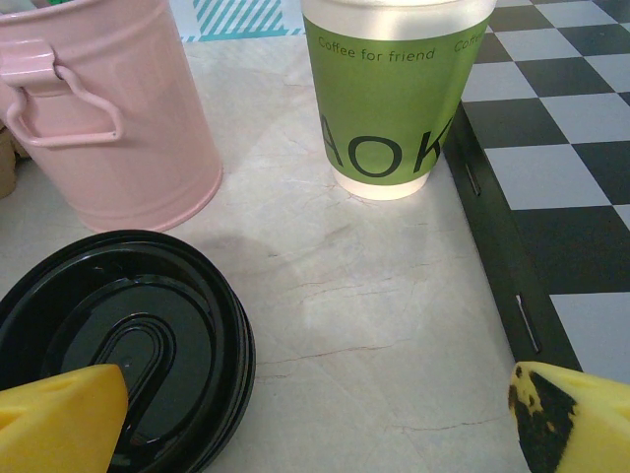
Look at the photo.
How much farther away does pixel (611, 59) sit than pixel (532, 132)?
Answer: ~36 mm
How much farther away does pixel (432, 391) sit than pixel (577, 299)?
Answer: ~23 mm
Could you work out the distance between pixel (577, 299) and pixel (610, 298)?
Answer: ~11 mm
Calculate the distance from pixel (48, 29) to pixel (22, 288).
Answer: ~91 mm
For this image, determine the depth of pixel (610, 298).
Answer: ~130 mm
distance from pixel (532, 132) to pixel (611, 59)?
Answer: ~93 mm
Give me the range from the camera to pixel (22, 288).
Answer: ~136 mm
